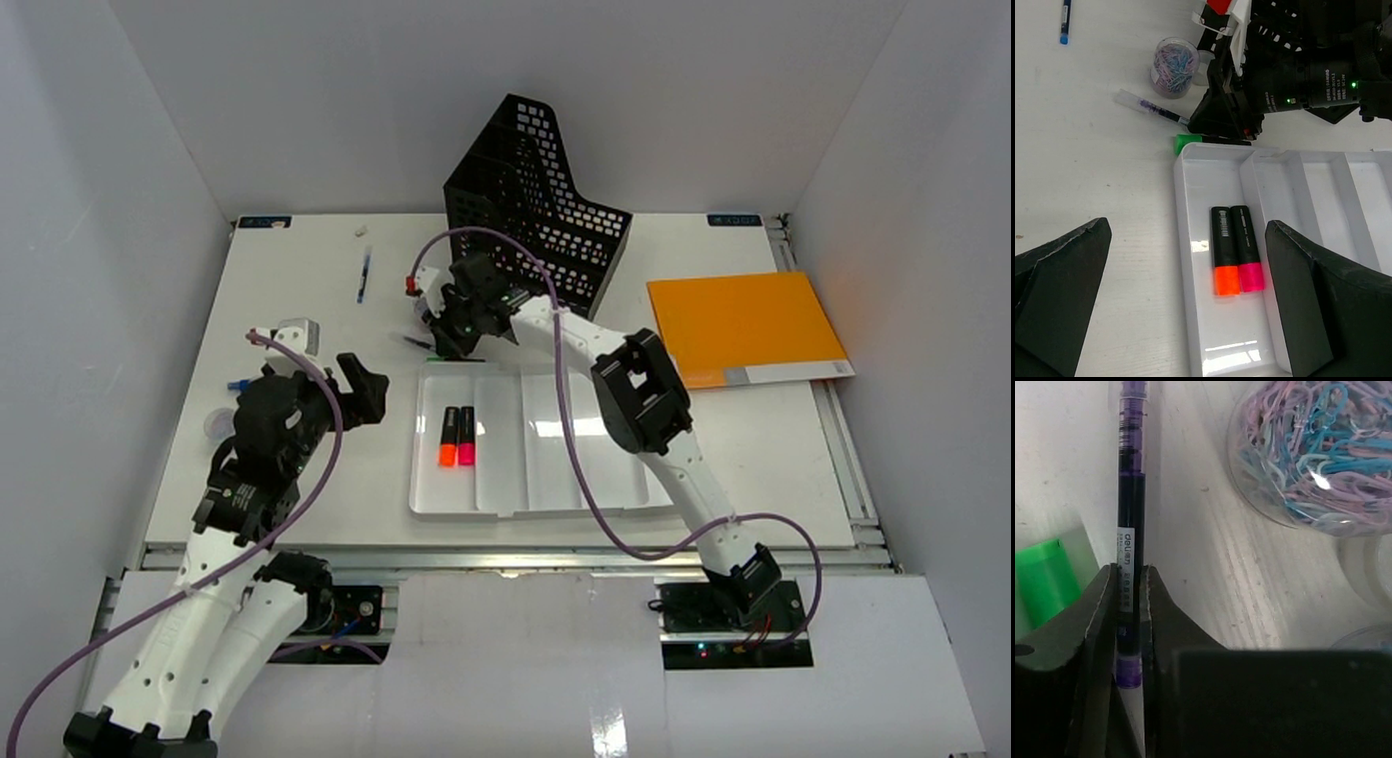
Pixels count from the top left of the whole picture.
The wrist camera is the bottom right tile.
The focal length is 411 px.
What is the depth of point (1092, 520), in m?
0.16
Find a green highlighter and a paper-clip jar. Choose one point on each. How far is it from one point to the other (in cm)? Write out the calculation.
Green highlighter: at (1045, 582), depth ≈ 14.2 cm
Paper-clip jar: at (1356, 420), depth ≈ 10.4 cm
Offset across the image ≈ 10.0 cm
Depth offset = 14.2 - 10.4 = 3.8 cm
Total distance = √(offset across the image² + depth offset²) = √(10.0² + 3.8²) = 10.7 cm
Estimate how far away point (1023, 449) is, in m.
0.16
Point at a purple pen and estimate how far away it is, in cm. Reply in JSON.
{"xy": [1130, 472], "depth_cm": 14.0}
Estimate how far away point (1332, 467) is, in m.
0.11
